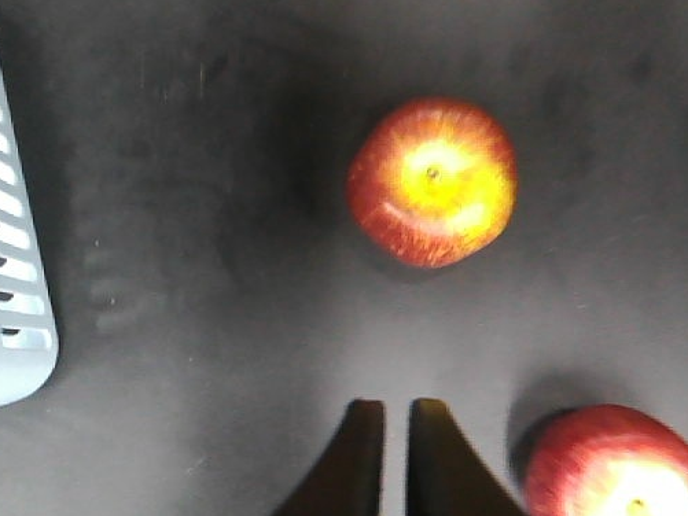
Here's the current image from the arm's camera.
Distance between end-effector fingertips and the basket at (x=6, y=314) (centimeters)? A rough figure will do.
23 cm
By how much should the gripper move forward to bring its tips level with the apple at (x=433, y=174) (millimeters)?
187 mm
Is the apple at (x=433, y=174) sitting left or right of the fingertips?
right
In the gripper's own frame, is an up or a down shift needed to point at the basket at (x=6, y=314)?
down
